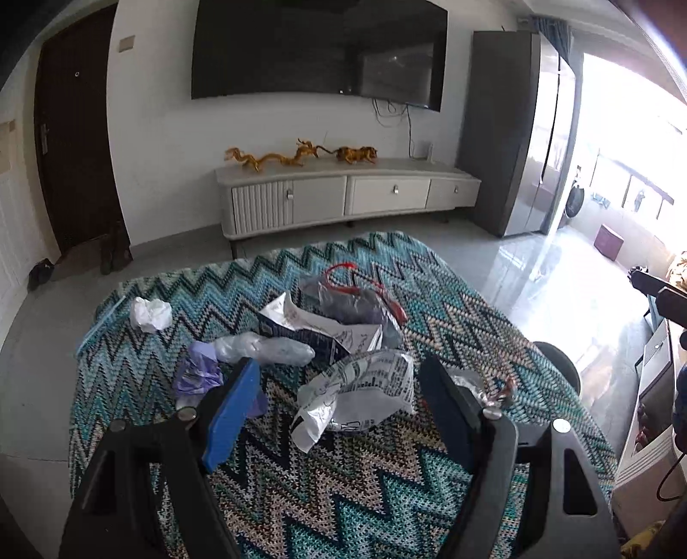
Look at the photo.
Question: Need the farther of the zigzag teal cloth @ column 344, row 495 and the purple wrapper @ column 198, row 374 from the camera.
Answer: The purple wrapper, it's more distant.

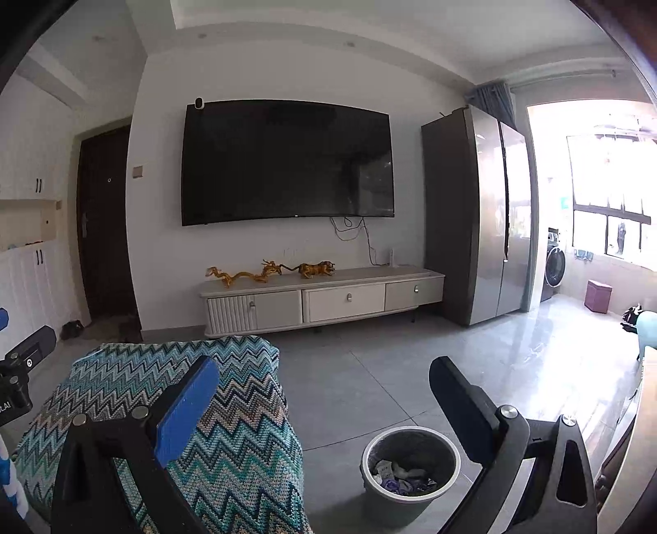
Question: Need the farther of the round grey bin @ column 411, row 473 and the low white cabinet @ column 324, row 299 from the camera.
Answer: The low white cabinet, it's more distant.

